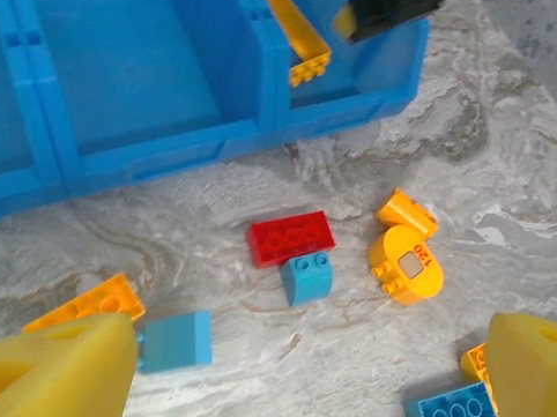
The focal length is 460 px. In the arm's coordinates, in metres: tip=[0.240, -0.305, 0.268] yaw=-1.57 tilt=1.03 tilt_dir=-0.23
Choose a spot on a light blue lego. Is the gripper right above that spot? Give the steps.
Light blue lego: at (176, 341)
Spot straight below the gripper: (178, 409)
Error right in the image ≈ -0.010 m
Error up in the image ≈ 0.036 m
Image right, in the arm's axes = (cos(yaw), sin(yaw)) = (cos(-1.57), sin(-1.57)) = (0.001, -1.000)
Image up, in the arm's axes = (-sin(yaw), cos(yaw)) = (1.000, 0.001)
Move = error right × image right + error up × image up = -0.010 × (0.001, -1.000) + 0.036 × (1.000, 0.001) = (0.036, 0.010) m
Goal = tip + move = (0.240, -0.305) + (0.036, 0.010) = (0.276, -0.295) m
Length of the move = √(0.036² + 0.010²) = 0.037 m
Lined up (within 0.02 m)? 0.037 ≥ 0.02, so no
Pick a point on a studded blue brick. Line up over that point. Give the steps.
Studded blue brick: at (306, 274)
Spot straight below the gripper: (178, 409)
Error right in the image ≈ 0.077 m
Error up in the image ≈ 0.090 m
Image right, in the arm's axes = (cos(yaw), sin(yaw)) = (cos(-1.57), sin(-1.57)) = (0.001, -1.000)
Image up, in the arm's axes = (-sin(yaw), cos(yaw)) = (1.000, 0.001)
Move = error right × image right + error up × image up = 0.077 × (0.001, -1.000) + 0.090 × (1.000, 0.001) = (0.090, -0.077) m
Goal = tip + move = (0.240, -0.305) + (0.090, -0.077) = (0.330, -0.382) m
Length of the move = √(0.090² + (-0.077)²) = 0.118 m
Lined up before the move (within 0.02 m)? 0.118 ≥ 0.02, so no
